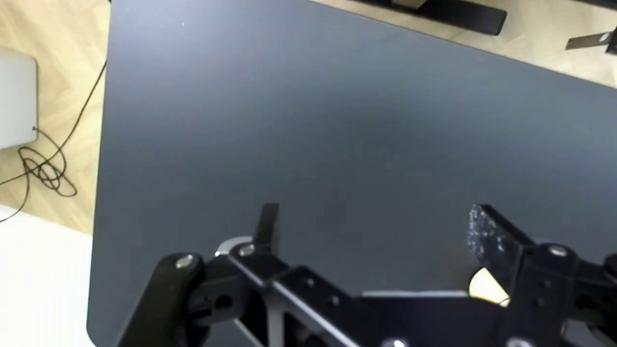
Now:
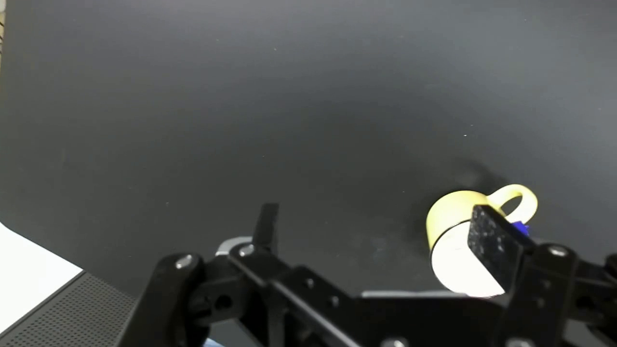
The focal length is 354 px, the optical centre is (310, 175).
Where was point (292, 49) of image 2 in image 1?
[334, 182]
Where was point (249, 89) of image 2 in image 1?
[304, 215]
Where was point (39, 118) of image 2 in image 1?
[130, 264]
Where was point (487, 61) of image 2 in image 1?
[489, 167]
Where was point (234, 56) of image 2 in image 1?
[289, 193]
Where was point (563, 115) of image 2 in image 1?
[559, 196]
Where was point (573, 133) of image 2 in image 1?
[571, 208]
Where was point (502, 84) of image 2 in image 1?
[505, 181]
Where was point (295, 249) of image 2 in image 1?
hidden
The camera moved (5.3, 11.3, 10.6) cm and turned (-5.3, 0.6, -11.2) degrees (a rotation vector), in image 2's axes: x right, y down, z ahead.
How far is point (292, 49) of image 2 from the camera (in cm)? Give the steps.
Same point in image 1: (334, 182)
Lens distortion: small
Corrected for the turn = (334, 182) rotated by (5.3, -0.6, 11.2) degrees = (332, 154)
Shift in y = 154 - 49 = 105 px
Pixels from centre = 154 - 175 = -21 px
Depth = (focal length * move down - pixels from centre * move ahead) / shift = (354 * 11.3 - (-21) * 10.6) / 105 = (4000.2 - (-222.6)) / 105 = 4222.8 / 105 = 40.2 cm
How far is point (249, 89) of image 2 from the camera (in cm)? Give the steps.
Same point in image 1: (304, 215)
Lens distortion: small
Corrected for the turn = (304, 215) rotated by (5.3, -0.6, 11.2) degrees = (296, 180)
Shift in y = 180 - 89 = 91 px
Pixels from centre = 180 - 175 = 5 px
Depth = (focal length * move down - pixels from centre * move ahead) / shift = (354 * 11.3 - 5 * 10.6) / 91 = (4000.2 - 53) / 91 = 3947.2 / 91 = 43.4 cm
